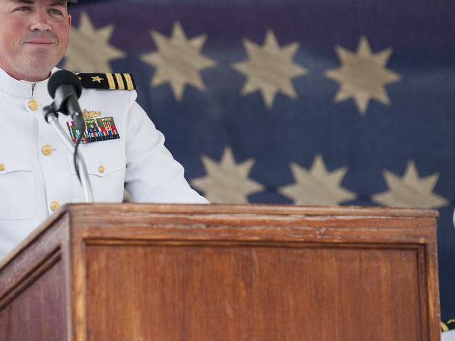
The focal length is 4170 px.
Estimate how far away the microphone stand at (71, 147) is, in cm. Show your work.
Edge pixels: (50, 111), (93, 202)
Actual span across the line of sight ≈ 19.4 cm
Span in the image = √((93 - 50)² + (202 - 111)²) = 101 px
Depth = focal length · actual span / span in the image = 4170 · 19.4 / 101 = 801.0 cm
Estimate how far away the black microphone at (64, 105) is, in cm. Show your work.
Edge pixels: (75, 73), (80, 133)
Actual span across the line of sight ≈ 11.5 cm
Span in the image = √((80 - 75)² + (133 - 73)²) = 60 px
Depth = focal length · actual span / span in the image = 4170 · 11.5 / 60 = 799.2 cm
